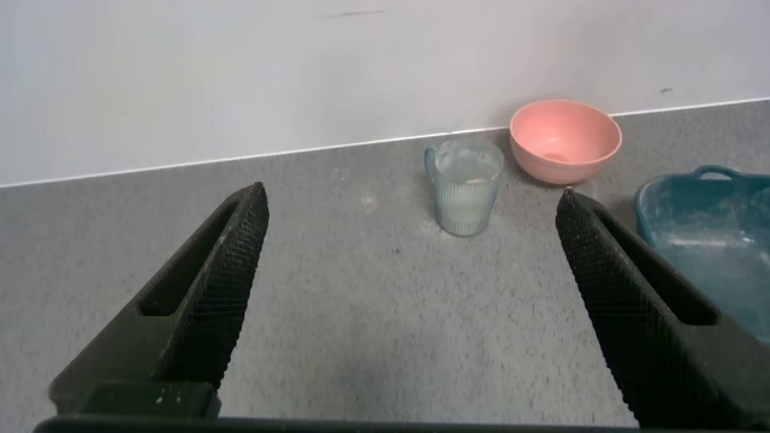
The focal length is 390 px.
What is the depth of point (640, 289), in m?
0.081
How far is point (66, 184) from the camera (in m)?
0.682
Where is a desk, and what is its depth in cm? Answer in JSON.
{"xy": [362, 277], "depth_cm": 49.8}
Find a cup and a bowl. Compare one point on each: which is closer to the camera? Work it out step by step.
Cup: pixel (465, 187), depth ≈ 45.2 cm
Bowl: pixel (564, 140), depth ≈ 58.6 cm
Compare the depths: 45.2 < 58.6
Answer: cup
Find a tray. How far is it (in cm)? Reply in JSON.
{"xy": [710, 229], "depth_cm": 47.5}
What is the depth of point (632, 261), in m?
0.089
